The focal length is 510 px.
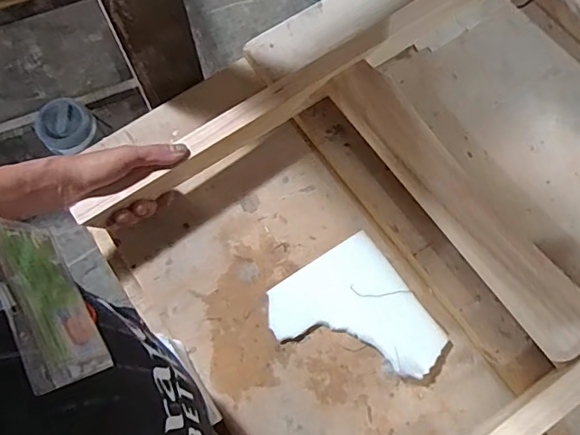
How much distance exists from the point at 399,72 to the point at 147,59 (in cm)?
35.9

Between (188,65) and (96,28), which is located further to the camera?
(96,28)

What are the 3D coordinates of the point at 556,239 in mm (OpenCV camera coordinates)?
(344, 28, 653)

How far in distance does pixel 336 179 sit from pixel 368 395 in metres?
0.285

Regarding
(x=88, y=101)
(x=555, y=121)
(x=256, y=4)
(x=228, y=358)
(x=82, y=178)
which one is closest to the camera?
(x=82, y=178)

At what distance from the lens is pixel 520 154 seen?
693mm

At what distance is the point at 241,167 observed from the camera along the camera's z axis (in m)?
0.718

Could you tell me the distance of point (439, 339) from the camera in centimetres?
61.6

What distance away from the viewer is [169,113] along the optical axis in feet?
2.462

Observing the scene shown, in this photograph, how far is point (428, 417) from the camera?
23.97 inches

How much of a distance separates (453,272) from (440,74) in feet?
0.979

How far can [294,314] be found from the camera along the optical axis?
2.114 feet

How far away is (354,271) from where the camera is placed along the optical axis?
0.656 metres

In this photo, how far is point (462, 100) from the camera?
2.386 ft

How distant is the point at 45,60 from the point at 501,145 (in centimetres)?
174.2

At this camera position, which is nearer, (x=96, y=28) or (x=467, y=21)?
(x=467, y=21)

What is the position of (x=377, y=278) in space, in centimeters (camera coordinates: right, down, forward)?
(11.2, 7.9, 65.3)

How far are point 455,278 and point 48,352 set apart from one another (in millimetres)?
500

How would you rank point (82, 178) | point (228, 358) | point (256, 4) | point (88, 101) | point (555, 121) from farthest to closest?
point (256, 4) → point (88, 101) → point (555, 121) → point (228, 358) → point (82, 178)

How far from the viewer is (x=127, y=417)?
34.0 centimetres

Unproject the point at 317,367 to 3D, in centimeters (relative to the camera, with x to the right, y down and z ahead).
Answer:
(3.4, 18.6, 62.7)

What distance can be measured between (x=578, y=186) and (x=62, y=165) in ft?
2.137

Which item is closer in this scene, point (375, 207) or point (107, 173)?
point (107, 173)
